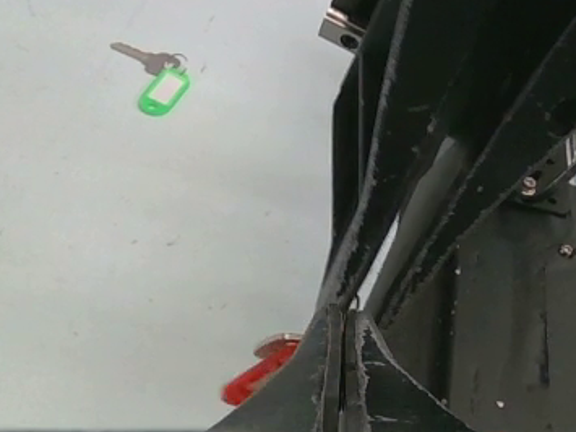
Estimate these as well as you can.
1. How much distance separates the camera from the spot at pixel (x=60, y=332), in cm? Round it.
About 35 cm.
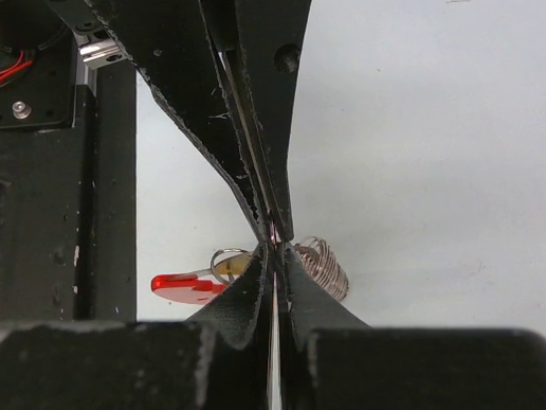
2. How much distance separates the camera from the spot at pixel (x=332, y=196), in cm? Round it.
About 32 cm.
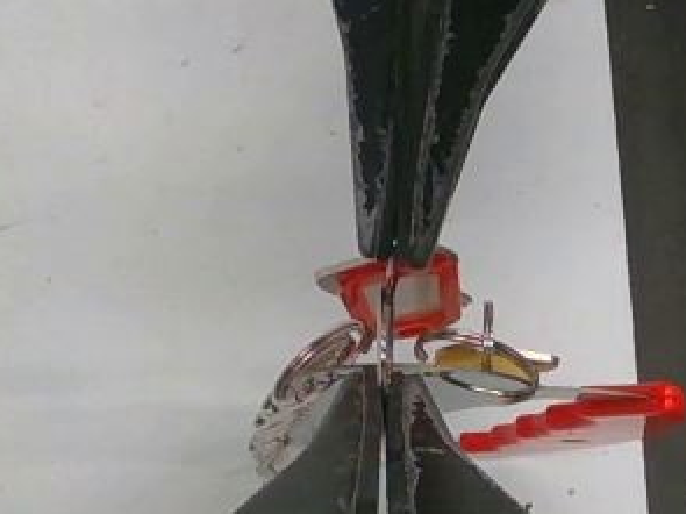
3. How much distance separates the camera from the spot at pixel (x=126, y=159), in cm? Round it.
About 33 cm.
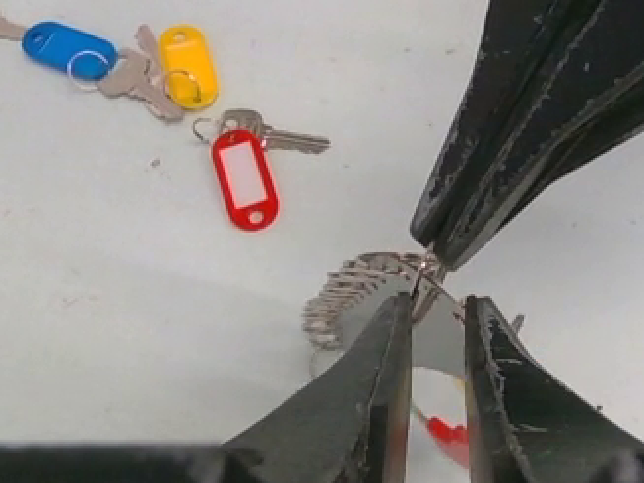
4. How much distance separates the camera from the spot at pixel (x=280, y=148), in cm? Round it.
About 35 cm.
